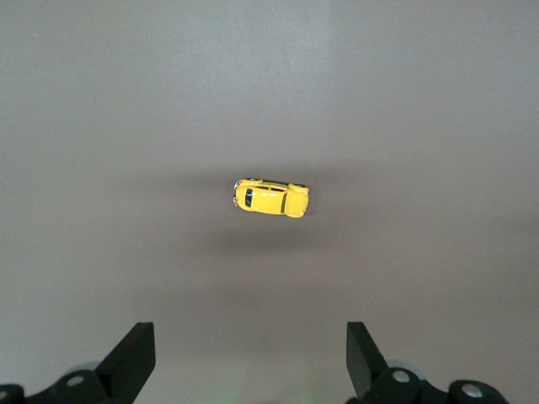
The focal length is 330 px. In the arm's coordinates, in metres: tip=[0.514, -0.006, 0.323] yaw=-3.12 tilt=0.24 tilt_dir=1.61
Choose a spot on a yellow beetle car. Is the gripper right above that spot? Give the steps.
Yellow beetle car: pixel (268, 197)
Spot straight below the gripper: (263, 174)
Error right in the picture ~ 0.007 m
Error up in the picture ~ -0.023 m
Picture right, in the arm's axes = (cos(yaw), sin(yaw)) = (cos(-3.12), sin(-3.12)) = (-1.000, -0.022)
Picture up, in the arm's axes = (-sin(yaw), cos(yaw)) = (0.022, -1.000)
Move = error right * picture right + error up * picture up = 0.007 * (-1.000, -0.022) + (-0.023) * (0.022, -1.000) = (-0.008, 0.023) m
Target = tip + move = (0.514, -0.006) + (-0.008, 0.023) = (0.506, 0.017) m
Length of the move = sqrt((-0.008)**2 + 0.023**2) = 0.024 m
Lined up (within 0.02 m)? 0.024 >= 0.02, so no
